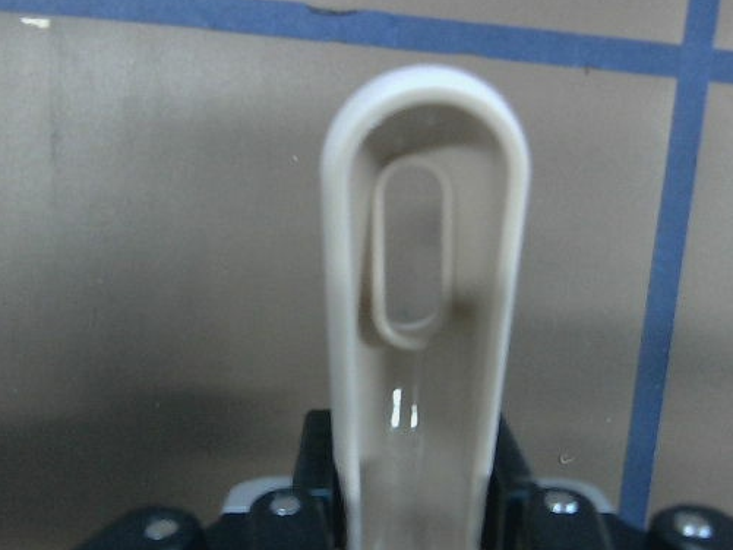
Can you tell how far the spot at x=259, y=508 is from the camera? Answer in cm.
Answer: ~10.6 centimeters.
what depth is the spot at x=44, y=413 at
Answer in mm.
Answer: ~204 millimeters.
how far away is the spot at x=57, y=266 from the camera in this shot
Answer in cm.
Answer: ~20.2 centimeters.
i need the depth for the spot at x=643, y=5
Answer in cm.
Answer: ~21.0 centimeters.
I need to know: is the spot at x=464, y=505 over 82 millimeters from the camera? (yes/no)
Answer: Yes.
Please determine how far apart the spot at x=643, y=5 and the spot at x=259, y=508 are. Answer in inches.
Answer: ~7.4 inches.
